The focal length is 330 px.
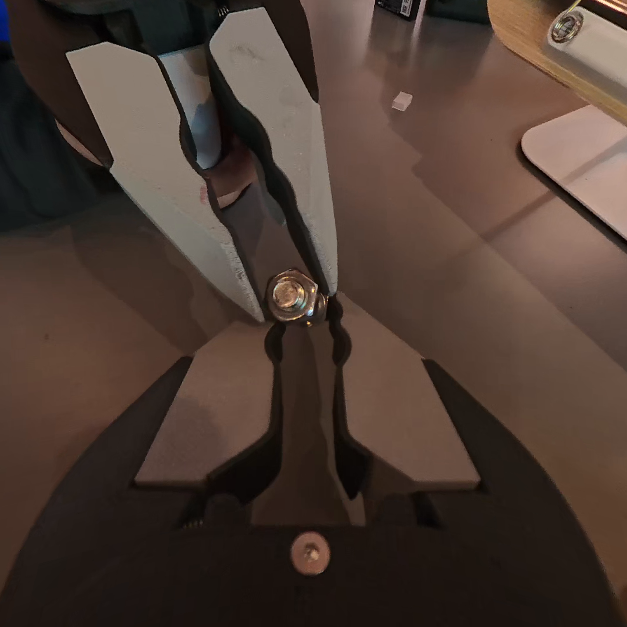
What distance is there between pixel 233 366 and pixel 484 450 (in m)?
0.06

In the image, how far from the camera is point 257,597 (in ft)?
0.14

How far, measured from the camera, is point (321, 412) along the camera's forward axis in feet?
0.54

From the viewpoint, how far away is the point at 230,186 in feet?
0.58

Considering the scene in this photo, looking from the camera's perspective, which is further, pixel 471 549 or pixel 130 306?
pixel 130 306

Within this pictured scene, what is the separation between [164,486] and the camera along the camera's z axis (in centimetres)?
6.1

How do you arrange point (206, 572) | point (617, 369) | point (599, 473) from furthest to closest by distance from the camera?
1. point (617, 369)
2. point (599, 473)
3. point (206, 572)

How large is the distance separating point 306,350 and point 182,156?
10.9 centimetres

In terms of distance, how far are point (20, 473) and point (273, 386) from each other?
0.484ft

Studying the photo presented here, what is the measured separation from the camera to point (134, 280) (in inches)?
7.76

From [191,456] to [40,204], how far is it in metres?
0.22

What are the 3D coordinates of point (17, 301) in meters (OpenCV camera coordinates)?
(-0.169, -0.006, 0.187)

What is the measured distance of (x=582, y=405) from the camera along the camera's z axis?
0.17m

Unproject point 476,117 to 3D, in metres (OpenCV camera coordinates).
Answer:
(0.133, -0.160, 0.283)

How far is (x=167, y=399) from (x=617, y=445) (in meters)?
0.20

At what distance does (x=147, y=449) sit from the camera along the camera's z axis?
0.07 meters

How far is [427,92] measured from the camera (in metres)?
0.30

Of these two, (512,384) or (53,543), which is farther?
(512,384)

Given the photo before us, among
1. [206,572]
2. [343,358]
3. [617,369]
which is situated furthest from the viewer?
[617,369]

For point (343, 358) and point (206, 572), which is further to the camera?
point (343, 358)

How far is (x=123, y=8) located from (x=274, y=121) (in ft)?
0.20

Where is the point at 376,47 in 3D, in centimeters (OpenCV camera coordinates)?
(6.0, -25.4, 33.0)

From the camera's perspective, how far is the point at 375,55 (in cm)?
32.3
